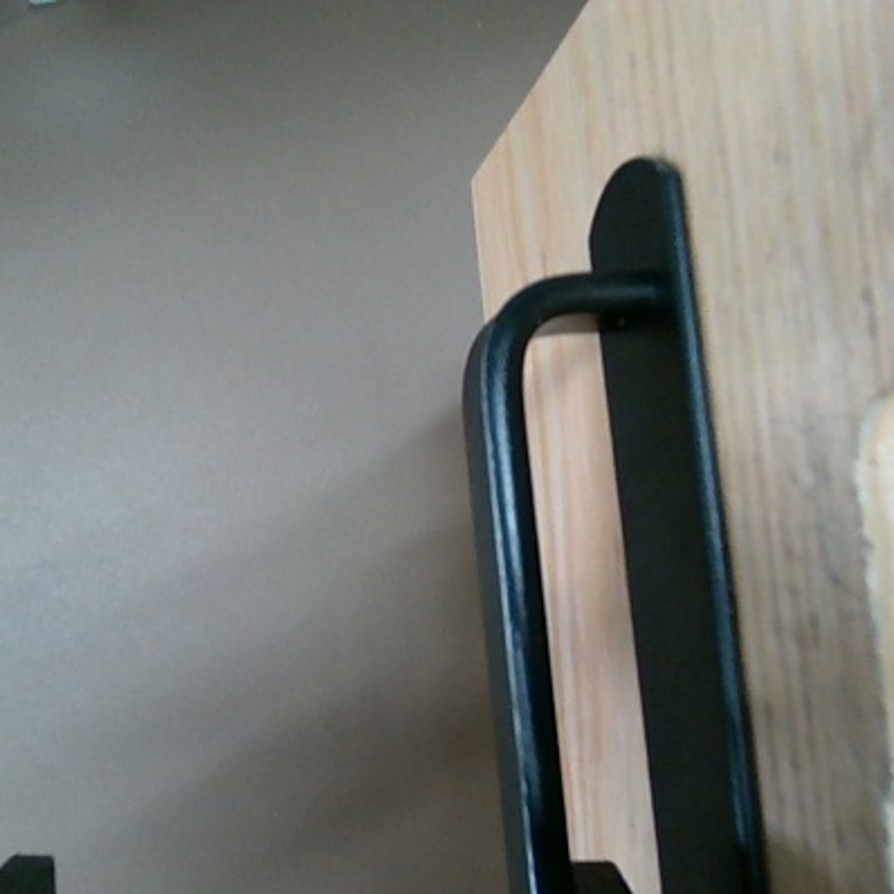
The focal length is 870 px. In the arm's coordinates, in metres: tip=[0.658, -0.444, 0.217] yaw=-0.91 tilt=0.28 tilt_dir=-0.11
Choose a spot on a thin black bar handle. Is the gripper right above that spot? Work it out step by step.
Thin black bar handle: pixel (508, 585)
Spot straight below the gripper: (237, 690)
Error right in the picture: about 0.028 m
Error up in the picture: about 0.046 m
Picture right, in the arm's axes = (cos(yaw), sin(yaw)) = (cos(-0.91), sin(-0.91)) = (0.614, -0.790)
Picture up, in the arm's axes = (-sin(yaw), cos(yaw)) = (0.790, 0.614)
Move = error right * picture right + error up * picture up = 0.028 * (0.614, -0.790) + 0.046 * (0.790, 0.614) = (0.054, 0.006) m
Goal = tip + move = (0.658, -0.444) + (0.054, 0.006) = (0.712, -0.438) m
Distance to move = sqrt(0.054^2 + 0.006^2) = 0.054 m
Lined up (within 0.02 m)? 0.054 >= 0.02, so no
